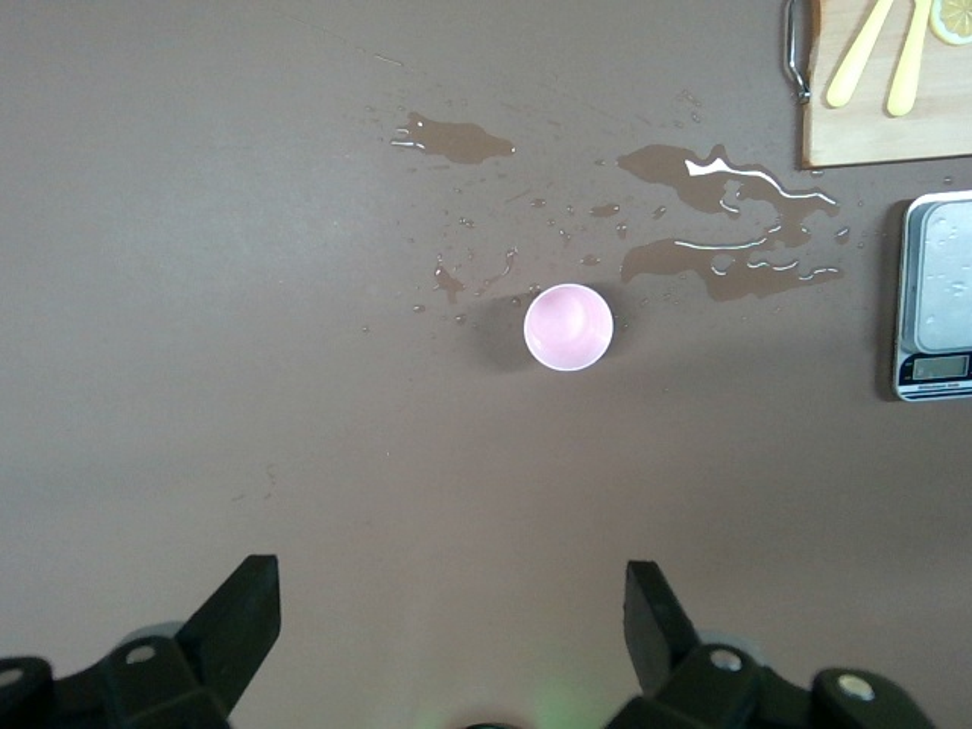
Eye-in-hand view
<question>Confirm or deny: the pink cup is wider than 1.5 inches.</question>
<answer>Yes.</answer>
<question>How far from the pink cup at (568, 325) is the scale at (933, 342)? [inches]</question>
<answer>13.9 inches.</answer>
